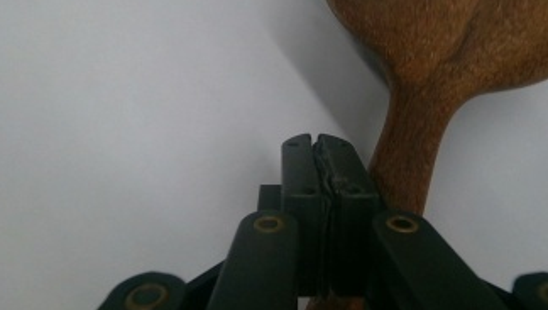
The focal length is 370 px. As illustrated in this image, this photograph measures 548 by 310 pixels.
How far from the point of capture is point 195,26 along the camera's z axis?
0.130m

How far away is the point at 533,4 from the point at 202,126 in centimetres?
10.6

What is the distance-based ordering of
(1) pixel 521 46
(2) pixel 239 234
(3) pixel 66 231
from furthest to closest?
(3) pixel 66 231
(1) pixel 521 46
(2) pixel 239 234

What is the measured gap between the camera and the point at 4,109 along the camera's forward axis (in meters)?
0.125

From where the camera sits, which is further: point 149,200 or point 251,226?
point 149,200

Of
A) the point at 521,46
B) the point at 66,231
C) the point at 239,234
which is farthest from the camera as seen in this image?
the point at 66,231

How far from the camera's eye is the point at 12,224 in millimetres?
124

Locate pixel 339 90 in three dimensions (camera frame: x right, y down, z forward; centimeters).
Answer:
(2.4, -2.3, 13.2)

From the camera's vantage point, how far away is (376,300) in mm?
71

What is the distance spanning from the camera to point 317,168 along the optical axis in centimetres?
8.8

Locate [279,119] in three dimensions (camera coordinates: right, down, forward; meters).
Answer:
(0.002, -0.013, 0.130)

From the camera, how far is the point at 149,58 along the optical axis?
129 millimetres

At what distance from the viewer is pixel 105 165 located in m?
0.126

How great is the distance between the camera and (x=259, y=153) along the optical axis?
0.424ft

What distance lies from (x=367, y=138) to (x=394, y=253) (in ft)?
0.246

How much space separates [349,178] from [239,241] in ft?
0.093

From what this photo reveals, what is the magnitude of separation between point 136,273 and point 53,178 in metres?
0.042

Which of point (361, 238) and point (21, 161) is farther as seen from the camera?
point (21, 161)

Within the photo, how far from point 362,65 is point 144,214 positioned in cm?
9.3

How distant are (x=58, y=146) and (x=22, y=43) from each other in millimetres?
38

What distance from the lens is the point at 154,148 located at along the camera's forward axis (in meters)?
0.127

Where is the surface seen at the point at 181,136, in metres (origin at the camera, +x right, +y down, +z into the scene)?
(-0.032, -0.007, 0.128)

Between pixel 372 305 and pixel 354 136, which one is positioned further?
pixel 354 136
